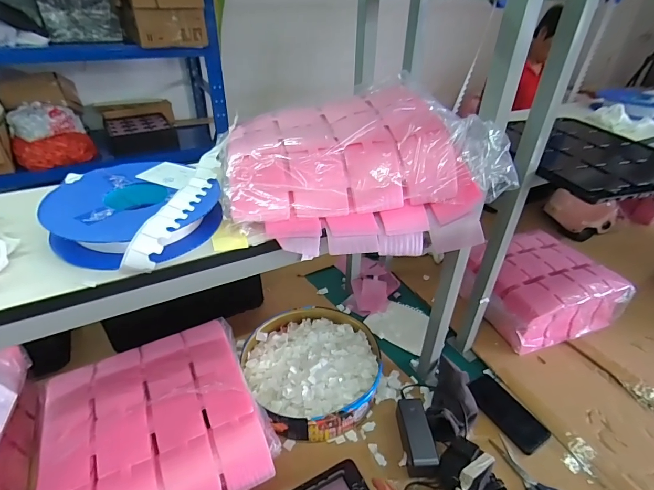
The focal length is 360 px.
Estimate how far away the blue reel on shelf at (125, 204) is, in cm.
47.8
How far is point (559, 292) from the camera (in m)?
0.93
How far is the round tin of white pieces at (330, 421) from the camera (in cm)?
82.3
